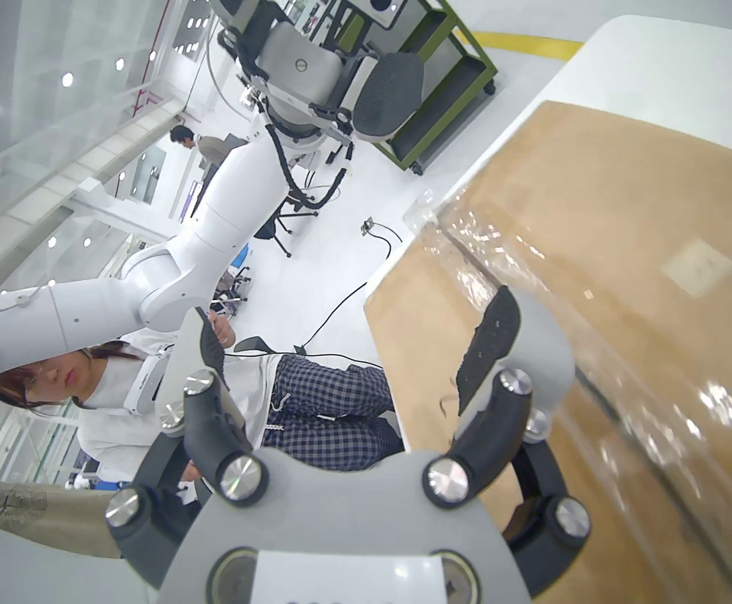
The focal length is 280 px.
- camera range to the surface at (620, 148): 142 millimeters
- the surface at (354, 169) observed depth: 2533 millimeters
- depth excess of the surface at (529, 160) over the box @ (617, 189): 52 millimeters
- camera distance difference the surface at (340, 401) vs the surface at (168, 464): 729 millimeters
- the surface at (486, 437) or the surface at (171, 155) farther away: the surface at (171, 155)
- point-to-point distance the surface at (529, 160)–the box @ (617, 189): 67 millimeters
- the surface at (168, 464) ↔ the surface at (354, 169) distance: 2736 millimeters
